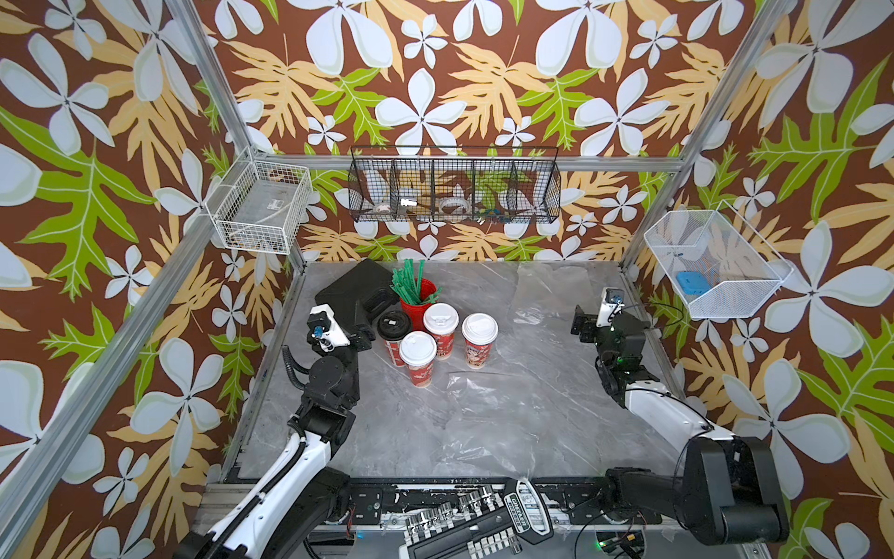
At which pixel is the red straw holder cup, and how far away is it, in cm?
(427, 287), 98.8 cm
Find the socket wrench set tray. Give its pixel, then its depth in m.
(482, 524), 0.727 m
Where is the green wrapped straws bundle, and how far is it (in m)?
(409, 287), 0.970 m
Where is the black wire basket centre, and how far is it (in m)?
(480, 183), 0.977 m
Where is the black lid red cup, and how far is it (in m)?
(392, 325), 0.849 m
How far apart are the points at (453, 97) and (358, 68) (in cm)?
22.7
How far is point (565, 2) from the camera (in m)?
0.69
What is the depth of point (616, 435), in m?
0.86
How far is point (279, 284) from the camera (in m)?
1.13
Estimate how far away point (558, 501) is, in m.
0.77
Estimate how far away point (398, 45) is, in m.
0.75
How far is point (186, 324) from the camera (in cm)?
71.7
